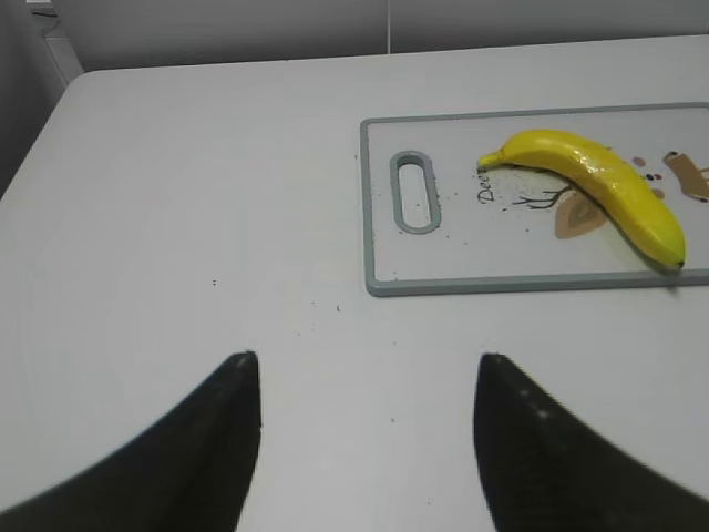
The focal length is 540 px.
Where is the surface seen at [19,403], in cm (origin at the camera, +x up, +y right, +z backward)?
(-10.5, -23.1, -37.5)

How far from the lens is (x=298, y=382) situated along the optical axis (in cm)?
37.5

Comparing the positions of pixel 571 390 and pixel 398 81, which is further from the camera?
pixel 398 81

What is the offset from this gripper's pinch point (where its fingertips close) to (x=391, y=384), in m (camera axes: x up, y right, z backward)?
(-0.059, 0.021, -0.251)

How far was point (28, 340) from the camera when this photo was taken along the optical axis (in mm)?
408

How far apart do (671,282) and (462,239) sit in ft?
0.52

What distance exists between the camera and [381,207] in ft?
1.57

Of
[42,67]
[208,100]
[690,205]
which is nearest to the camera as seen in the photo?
[690,205]

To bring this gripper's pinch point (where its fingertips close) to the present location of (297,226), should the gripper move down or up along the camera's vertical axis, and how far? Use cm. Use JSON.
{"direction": "up", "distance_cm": 5.3}

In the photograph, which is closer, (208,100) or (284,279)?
(284,279)

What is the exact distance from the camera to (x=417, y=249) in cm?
44.3

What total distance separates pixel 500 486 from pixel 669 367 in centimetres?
32.6

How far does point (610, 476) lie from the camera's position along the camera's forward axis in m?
0.07

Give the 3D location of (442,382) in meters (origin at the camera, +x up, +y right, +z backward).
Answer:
(-0.090, 0.058, -0.370)

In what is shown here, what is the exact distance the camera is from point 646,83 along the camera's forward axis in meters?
0.59

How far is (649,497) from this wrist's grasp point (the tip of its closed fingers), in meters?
0.06

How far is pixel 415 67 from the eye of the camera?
0.64m

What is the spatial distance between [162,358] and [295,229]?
0.494 feet

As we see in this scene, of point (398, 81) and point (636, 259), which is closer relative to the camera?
point (636, 259)

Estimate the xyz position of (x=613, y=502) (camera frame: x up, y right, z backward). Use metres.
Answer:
(-0.031, 0.031, -0.067)

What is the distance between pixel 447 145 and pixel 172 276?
281 mm

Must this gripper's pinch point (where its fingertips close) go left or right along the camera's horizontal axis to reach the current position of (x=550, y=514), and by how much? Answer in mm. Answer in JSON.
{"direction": "right", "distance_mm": 26}

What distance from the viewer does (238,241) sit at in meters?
0.47

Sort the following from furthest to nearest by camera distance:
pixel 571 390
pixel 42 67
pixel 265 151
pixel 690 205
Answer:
pixel 42 67 → pixel 265 151 → pixel 690 205 → pixel 571 390

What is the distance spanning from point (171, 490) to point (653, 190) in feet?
1.64

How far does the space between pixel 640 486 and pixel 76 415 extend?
1.245 ft

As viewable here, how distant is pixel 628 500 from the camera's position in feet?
0.22
